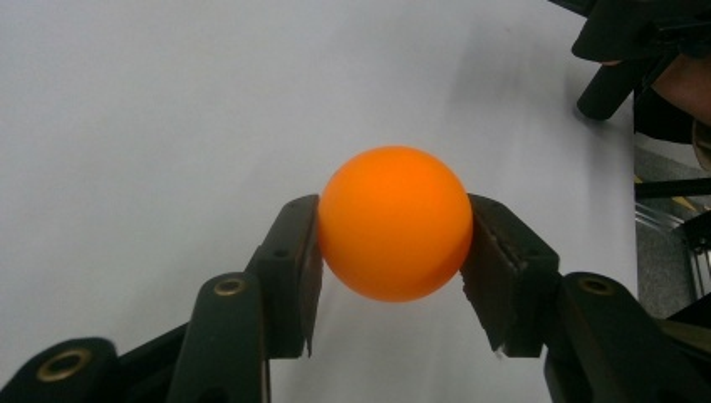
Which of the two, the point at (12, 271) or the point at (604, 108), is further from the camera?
the point at (604, 108)
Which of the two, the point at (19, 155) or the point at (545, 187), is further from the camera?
the point at (545, 187)
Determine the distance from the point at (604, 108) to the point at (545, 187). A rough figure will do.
0.08 m
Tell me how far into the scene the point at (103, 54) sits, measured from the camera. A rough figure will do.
0.20 m
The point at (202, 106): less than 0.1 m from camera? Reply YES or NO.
NO
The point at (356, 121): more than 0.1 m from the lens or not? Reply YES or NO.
YES
